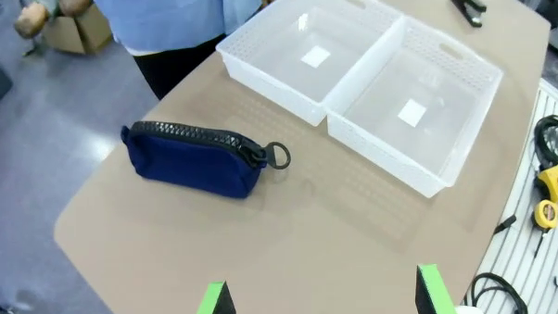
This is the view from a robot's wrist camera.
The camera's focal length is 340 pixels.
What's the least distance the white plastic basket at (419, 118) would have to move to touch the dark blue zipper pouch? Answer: 6.5 centimeters
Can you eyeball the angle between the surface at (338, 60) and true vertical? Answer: 89°
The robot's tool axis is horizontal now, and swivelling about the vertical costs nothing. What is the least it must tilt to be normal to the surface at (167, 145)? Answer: 2°
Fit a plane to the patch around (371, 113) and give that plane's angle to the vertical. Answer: 89°
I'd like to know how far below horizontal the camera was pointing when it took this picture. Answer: 62°
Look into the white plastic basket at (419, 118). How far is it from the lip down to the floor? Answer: 7.1 centimeters
